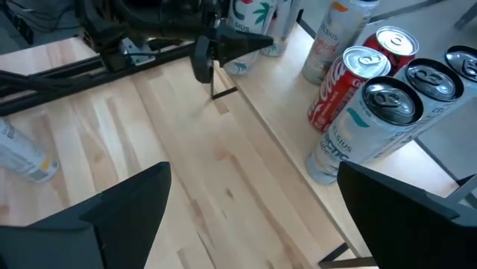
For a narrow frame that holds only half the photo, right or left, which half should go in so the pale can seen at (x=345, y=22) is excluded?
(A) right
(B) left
B
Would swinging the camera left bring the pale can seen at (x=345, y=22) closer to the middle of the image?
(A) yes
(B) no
B
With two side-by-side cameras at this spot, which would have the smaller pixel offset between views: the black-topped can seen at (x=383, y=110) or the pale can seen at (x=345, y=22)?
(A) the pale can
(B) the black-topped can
A
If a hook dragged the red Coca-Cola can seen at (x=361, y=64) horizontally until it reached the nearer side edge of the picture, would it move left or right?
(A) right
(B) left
A
